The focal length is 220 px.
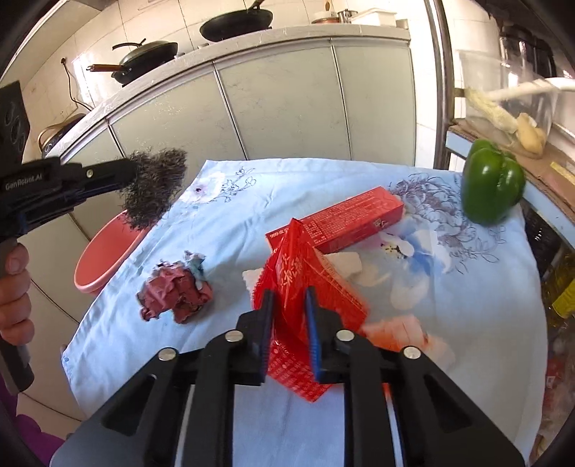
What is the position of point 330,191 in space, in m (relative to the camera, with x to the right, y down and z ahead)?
(0.053, -0.057, 0.266)

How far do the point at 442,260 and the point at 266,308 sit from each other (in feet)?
0.535

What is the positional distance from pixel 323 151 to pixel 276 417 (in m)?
0.811

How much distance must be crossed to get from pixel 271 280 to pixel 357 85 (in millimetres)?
813

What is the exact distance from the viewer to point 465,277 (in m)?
0.145

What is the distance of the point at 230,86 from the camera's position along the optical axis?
21.56 inches

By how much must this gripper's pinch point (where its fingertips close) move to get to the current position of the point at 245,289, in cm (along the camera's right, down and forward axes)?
(-4.0, 1.1, 6.7)

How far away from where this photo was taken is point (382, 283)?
0.553 ft

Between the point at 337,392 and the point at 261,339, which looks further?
the point at 337,392

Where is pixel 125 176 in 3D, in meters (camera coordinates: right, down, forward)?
(-0.118, -0.044, 0.125)

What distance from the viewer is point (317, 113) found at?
2.224 ft

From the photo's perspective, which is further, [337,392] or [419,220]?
[419,220]

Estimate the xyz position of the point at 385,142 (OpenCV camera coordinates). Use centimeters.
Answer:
(41.4, -40.2, 81.8)

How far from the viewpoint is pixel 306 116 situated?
678mm

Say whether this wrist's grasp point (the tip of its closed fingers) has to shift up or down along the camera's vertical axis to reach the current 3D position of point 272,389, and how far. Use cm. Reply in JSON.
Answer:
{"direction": "down", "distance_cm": 6.9}

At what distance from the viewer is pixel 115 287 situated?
0.229 meters

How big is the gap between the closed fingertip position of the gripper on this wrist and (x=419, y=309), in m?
0.103

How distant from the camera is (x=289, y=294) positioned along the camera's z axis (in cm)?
10.9

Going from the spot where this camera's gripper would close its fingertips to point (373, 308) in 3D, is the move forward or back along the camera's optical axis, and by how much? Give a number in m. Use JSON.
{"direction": "forward", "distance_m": 0.026}

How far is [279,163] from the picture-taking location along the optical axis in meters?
0.333

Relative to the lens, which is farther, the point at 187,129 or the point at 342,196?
the point at 187,129

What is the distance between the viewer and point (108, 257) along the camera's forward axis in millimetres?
378

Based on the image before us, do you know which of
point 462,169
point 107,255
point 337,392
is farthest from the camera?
point 462,169

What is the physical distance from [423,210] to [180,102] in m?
0.691

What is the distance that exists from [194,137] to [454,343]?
76.7 cm

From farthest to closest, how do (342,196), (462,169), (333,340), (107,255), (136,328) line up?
(462,169) > (107,255) > (342,196) > (136,328) > (333,340)

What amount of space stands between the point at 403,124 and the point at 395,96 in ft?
0.459
